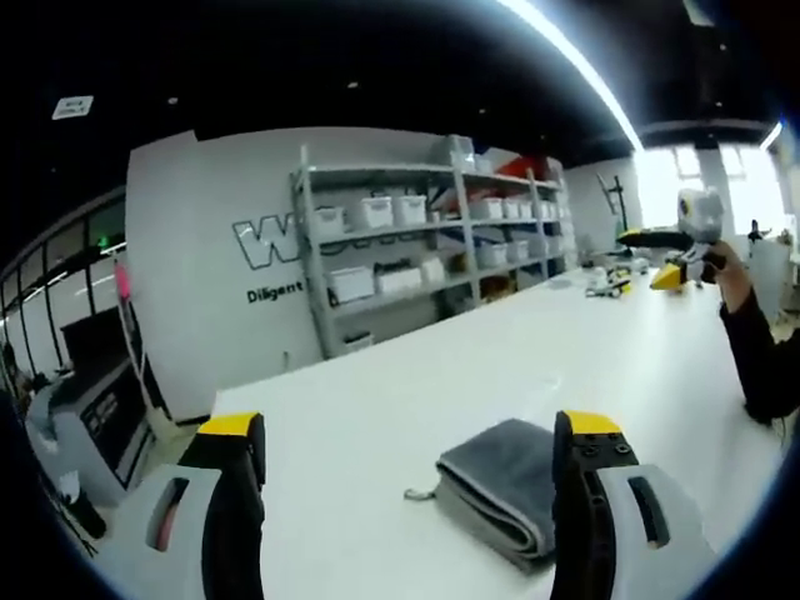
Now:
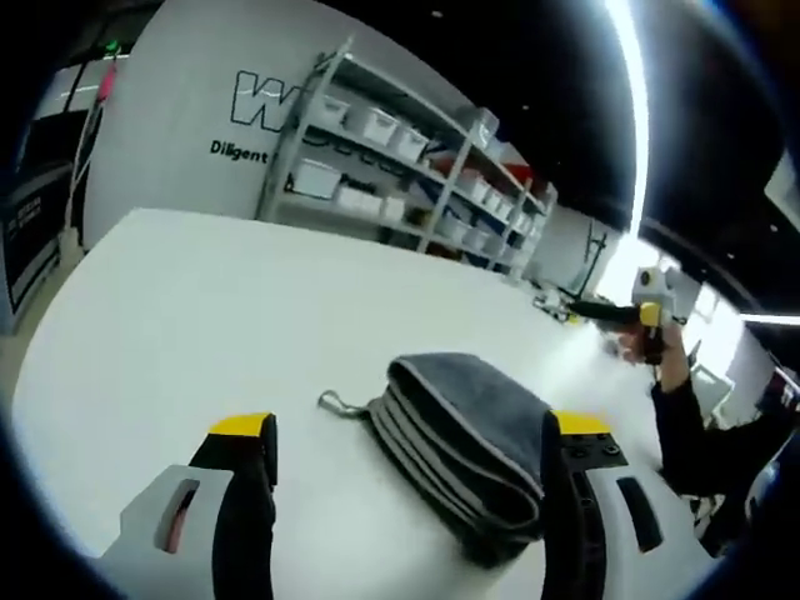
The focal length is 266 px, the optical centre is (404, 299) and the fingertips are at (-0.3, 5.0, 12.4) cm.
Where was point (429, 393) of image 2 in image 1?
[461, 478]
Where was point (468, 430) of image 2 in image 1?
[487, 497]
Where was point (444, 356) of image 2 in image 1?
[481, 436]
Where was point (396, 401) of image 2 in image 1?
[448, 485]
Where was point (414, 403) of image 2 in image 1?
[458, 483]
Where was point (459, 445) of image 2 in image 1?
[489, 506]
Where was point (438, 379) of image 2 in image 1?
[469, 464]
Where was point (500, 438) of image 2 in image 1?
[512, 492]
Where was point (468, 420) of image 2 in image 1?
[488, 489]
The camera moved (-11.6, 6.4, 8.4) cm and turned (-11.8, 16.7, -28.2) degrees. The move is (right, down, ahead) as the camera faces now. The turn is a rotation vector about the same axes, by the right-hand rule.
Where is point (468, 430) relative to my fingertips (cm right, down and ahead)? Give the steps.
In image 1: (487, 497)
Lens distortion: too large to triangulate
Estimated depth ~ 15.9 cm
Right of the camera ~ 4.2 cm
Down from the camera ~ 8.8 cm
Offset = (right, down, depth) - fingertips = (4.2, 8.8, 15.9) - (-0.3, 5.0, 12.4) = (4.5, 3.8, 3.5) cm
Between the fingers? no
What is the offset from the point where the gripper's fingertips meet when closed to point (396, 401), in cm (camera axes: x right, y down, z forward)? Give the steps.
In image 1: (448, 485)
Lens distortion: too large to triangulate
Estimated depth ~ 19.8 cm
Right of the camera ~ -0.6 cm
Down from the camera ~ 8.0 cm
Offset = (right, down, depth) - fingertips = (-0.6, 8.0, 19.8) - (-0.3, 5.0, 12.4) = (-0.3, 3.0, 7.4) cm
Between the fingers? no
